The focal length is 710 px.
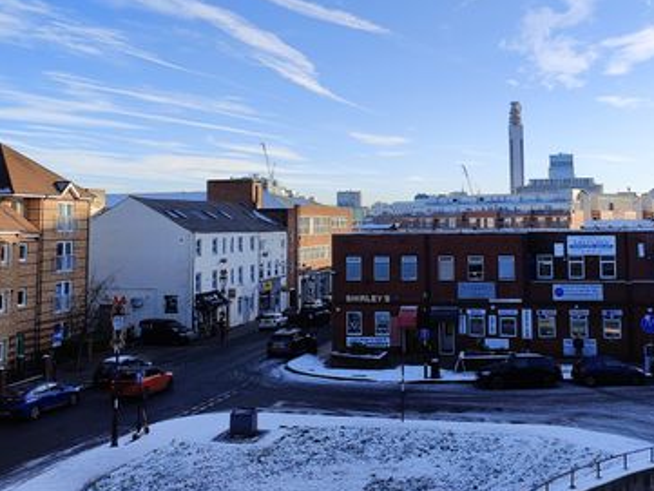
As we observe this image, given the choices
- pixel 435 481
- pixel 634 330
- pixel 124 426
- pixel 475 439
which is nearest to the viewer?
pixel 435 481

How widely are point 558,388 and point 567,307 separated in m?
8.75

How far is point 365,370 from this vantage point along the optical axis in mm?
37215

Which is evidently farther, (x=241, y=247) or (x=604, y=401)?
(x=241, y=247)

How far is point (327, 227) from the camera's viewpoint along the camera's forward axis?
7926 centimetres

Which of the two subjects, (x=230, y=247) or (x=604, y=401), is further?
(x=230, y=247)

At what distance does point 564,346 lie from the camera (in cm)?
3851

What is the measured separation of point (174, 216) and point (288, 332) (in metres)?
16.2

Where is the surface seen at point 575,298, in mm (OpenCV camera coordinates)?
(13877, 2937, 38510)

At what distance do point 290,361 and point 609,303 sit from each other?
1825 centimetres

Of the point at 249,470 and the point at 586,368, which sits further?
the point at 586,368

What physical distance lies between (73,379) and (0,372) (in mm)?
3884

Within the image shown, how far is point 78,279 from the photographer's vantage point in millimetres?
46507

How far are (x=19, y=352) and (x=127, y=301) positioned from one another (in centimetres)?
1390

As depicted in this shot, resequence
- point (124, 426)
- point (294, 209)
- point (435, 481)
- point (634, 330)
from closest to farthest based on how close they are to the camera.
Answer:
point (435, 481) → point (124, 426) → point (634, 330) → point (294, 209)

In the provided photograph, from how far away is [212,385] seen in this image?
114 ft

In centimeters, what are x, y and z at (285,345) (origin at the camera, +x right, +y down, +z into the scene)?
(-242, 592, 4238)

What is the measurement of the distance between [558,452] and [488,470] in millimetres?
2602

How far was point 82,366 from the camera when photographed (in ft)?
135

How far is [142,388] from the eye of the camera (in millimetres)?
27803

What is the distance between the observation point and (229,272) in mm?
57762

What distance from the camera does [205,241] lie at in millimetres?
54076

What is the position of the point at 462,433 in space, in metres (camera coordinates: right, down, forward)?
(4.50, 6.24, 23.03)
